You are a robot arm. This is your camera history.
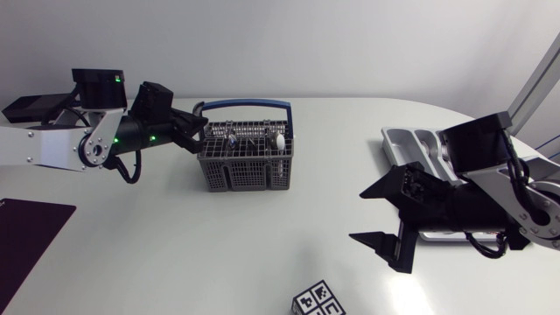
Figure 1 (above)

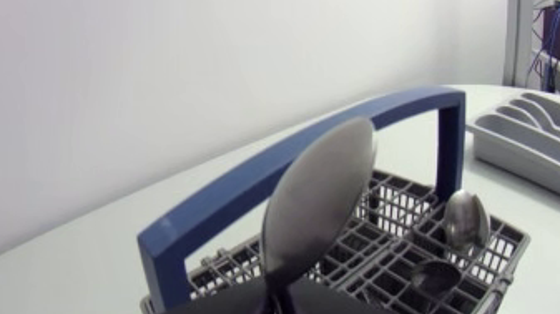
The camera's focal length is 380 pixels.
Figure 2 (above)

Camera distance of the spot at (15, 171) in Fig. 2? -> 0.450 m
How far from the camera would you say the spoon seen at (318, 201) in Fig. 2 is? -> 0.081 m
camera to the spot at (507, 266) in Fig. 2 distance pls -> 0.191 m
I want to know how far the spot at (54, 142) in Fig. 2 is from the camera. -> 0.477 m
